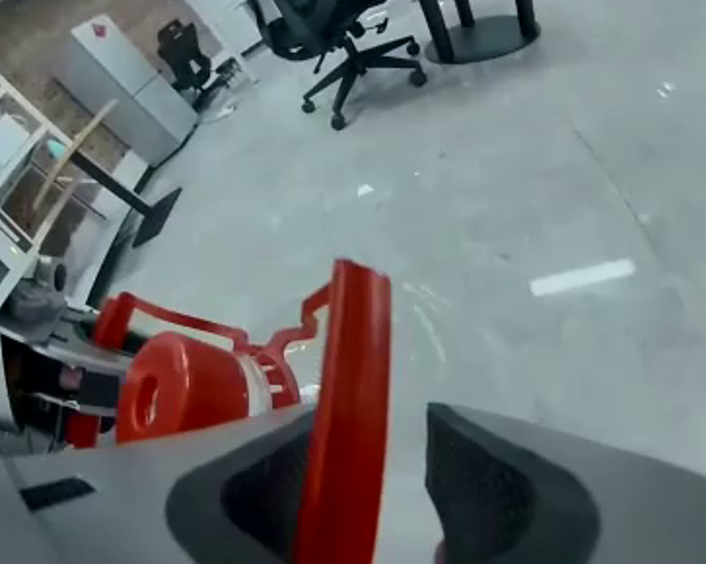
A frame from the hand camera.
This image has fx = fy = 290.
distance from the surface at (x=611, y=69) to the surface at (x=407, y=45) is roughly 94.3 cm
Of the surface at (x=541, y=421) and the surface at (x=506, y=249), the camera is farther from the surface at (x=506, y=249).
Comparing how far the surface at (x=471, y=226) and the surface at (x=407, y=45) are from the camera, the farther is the surface at (x=407, y=45).
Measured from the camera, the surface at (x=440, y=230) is 67.9 cm away.
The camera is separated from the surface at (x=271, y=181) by 121.4 cm.
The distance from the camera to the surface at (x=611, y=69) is 60.6 cm.
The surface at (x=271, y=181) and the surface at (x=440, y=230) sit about 84.1 cm from each other.
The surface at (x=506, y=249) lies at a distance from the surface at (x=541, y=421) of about 34.6 cm.
